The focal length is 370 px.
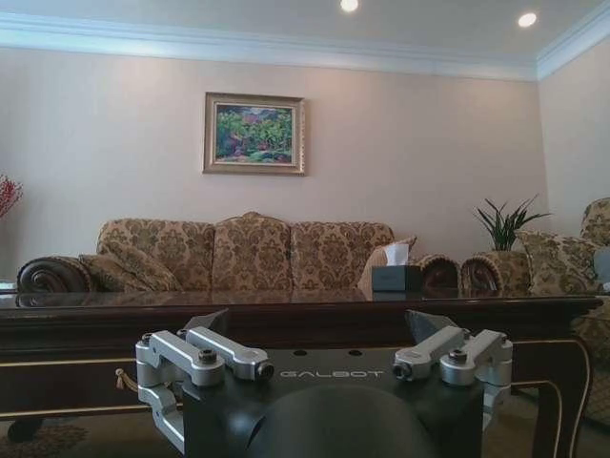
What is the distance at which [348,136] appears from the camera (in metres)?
3.00

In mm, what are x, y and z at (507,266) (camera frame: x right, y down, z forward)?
(959, 160, 1713)

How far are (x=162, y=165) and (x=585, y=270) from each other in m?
2.63

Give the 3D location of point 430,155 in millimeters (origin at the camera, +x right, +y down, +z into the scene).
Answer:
(1075, -639, 3076)

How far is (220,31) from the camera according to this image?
9.513 ft

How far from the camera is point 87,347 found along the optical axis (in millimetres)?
696

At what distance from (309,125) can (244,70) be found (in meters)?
0.68

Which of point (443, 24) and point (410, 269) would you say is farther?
point (443, 24)

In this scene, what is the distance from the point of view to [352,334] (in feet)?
2.50

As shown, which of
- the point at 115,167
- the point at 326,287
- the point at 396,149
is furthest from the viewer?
the point at 396,149

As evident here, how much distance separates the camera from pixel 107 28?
109.86 inches

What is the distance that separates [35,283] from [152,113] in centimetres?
156.9

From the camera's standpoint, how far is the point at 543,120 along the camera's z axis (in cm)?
326.9

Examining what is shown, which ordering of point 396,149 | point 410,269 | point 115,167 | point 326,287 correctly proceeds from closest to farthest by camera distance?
point 410,269 → point 326,287 → point 115,167 → point 396,149

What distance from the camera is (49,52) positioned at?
274.7cm

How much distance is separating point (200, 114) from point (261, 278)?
138.0 centimetres

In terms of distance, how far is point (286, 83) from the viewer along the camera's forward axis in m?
2.98

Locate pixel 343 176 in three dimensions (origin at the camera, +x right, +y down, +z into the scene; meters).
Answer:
(0.340, -0.436, 2.949)

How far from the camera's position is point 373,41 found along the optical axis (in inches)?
120.58

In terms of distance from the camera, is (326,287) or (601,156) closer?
(326,287)

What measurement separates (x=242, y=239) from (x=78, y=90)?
1.70 m

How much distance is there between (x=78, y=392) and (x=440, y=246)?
9.038ft
